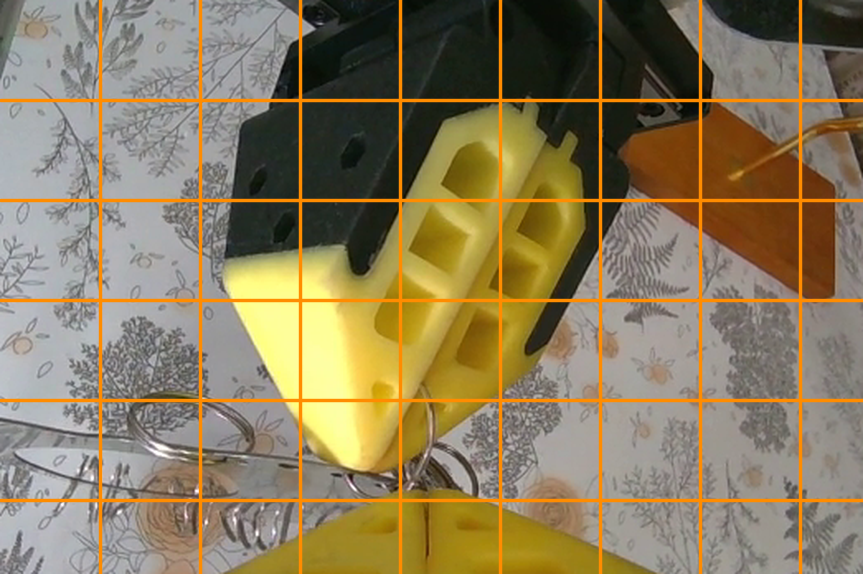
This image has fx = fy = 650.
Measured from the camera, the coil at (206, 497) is 0.287 metres away.
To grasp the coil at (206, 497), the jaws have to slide left.
